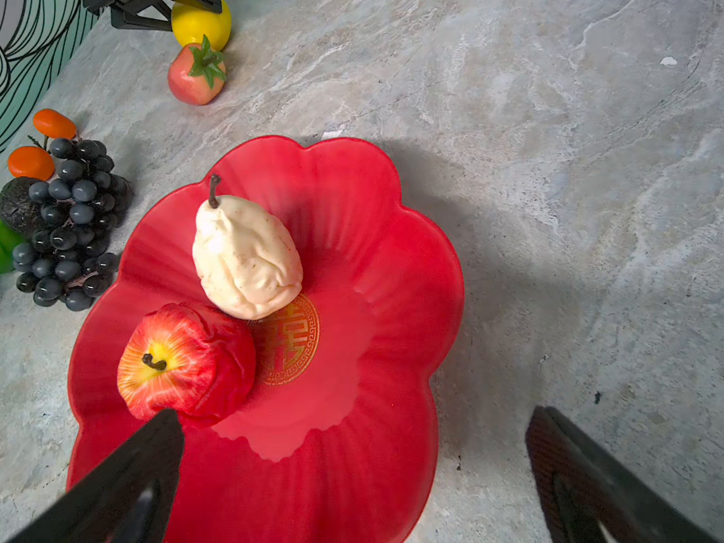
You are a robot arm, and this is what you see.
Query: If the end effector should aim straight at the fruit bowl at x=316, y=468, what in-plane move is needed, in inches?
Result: 0.7 in left, 4.3 in down
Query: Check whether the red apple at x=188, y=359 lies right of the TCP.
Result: nope
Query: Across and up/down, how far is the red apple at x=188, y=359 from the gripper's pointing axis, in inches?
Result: 3.5 in left, 2.4 in down
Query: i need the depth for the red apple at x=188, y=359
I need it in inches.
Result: about 7.7 in
